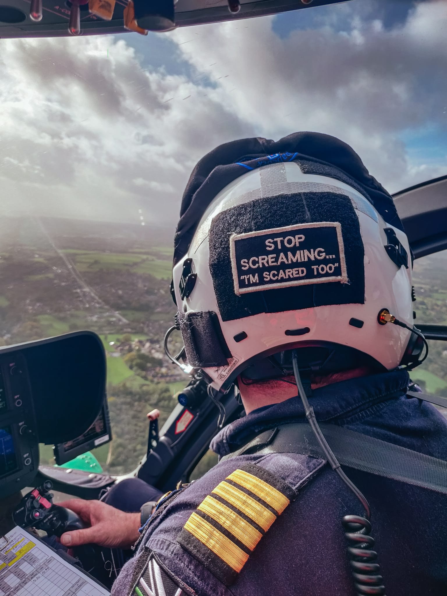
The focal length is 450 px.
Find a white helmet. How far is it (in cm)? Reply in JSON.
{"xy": [292, 276], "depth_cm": 44.5}
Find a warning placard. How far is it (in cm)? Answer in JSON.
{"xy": [288, 256], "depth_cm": 44.5}
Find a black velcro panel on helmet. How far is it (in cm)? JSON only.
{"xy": [282, 219], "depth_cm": 45.1}
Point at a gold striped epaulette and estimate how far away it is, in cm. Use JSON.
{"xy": [234, 520], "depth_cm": 37.0}
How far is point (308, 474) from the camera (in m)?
0.39
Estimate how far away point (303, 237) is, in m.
0.45
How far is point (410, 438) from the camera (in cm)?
42.9
